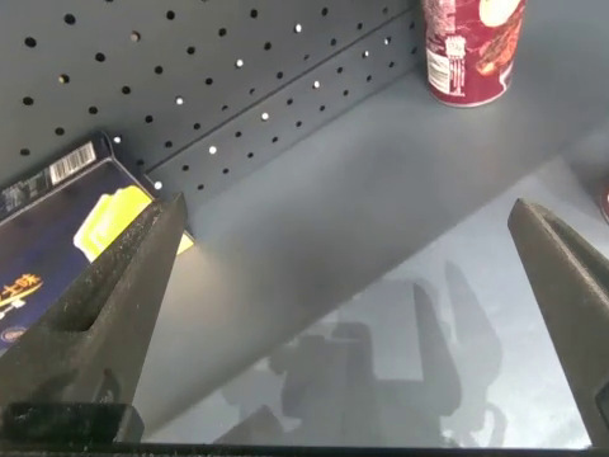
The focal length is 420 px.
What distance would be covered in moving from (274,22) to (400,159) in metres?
0.138

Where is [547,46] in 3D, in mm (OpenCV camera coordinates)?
(214, -160, 362)

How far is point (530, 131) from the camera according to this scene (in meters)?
0.316

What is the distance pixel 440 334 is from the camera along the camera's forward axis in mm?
249

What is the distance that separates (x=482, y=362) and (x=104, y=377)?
0.702 feet

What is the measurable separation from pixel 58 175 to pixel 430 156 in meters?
0.261

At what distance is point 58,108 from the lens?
0.869 ft

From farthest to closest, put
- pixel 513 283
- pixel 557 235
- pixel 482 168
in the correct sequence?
pixel 482 168, pixel 513 283, pixel 557 235

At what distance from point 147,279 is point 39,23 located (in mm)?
212

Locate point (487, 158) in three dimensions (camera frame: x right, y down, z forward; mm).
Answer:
(139, -53, 312)

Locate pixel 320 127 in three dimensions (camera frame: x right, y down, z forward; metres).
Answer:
(0.015, -0.091, 0.379)

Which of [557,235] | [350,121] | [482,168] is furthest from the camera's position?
[350,121]

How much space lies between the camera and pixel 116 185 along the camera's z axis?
274 millimetres

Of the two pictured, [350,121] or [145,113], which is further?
[350,121]

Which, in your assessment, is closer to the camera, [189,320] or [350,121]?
[189,320]

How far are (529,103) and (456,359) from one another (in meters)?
0.220

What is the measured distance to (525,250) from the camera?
113 mm

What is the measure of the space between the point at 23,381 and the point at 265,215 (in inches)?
10.88

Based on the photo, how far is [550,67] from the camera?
34.7 centimetres

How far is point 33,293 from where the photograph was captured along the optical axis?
0.294 m

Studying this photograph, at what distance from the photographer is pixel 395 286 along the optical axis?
275 millimetres

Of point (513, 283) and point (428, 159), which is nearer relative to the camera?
point (513, 283)

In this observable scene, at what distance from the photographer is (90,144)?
0.894 feet
